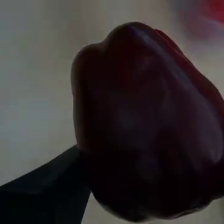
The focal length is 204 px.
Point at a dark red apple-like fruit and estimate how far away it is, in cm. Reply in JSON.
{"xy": [150, 118], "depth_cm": 7.3}
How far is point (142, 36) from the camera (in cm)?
7.7
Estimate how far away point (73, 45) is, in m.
0.23
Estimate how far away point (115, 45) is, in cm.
7.8
